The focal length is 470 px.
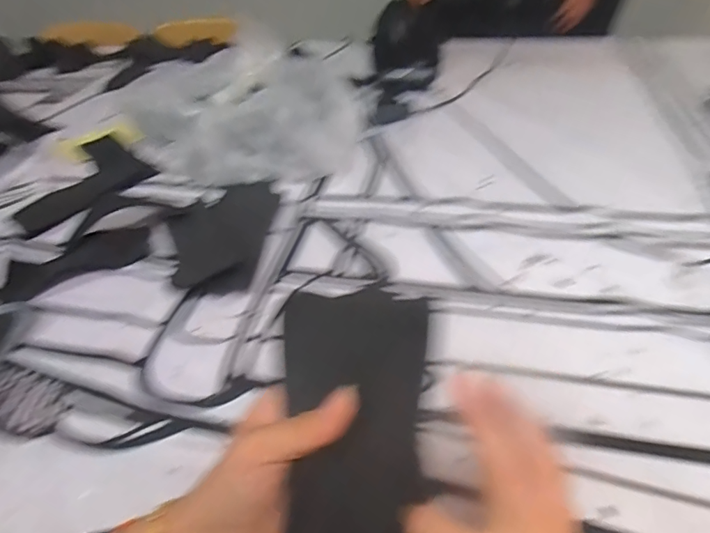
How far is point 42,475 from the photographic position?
379 mm

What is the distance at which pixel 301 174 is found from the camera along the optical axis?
27.10 inches

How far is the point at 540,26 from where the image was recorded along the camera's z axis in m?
1.40

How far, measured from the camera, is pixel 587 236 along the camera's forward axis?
0.53 meters

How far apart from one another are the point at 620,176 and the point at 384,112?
14.63 inches

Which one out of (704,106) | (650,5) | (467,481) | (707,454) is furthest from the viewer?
(650,5)

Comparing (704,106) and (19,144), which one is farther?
(19,144)

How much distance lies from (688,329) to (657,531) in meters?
0.20

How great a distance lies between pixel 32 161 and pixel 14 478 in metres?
0.68

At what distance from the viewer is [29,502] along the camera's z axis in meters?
0.36

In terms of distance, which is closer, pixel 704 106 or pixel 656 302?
pixel 656 302

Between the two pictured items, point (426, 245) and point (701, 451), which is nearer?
point (701, 451)

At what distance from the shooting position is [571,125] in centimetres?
74.6

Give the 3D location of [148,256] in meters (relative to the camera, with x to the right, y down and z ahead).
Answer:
(-0.263, -0.012, 0.590)

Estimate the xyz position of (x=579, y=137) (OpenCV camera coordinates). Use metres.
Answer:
(0.343, -0.197, 0.713)

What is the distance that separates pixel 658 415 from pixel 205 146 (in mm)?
609

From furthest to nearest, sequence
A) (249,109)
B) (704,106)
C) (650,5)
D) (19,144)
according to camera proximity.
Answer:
(650,5), (19,144), (704,106), (249,109)

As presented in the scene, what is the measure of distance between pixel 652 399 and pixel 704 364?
64mm

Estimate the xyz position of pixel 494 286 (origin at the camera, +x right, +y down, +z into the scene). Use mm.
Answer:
(149, 21, 496)

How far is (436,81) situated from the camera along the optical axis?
89.7cm

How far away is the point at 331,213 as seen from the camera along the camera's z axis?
2.033 ft

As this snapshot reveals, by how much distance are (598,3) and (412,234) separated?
51.08 inches

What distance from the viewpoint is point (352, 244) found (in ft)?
1.85
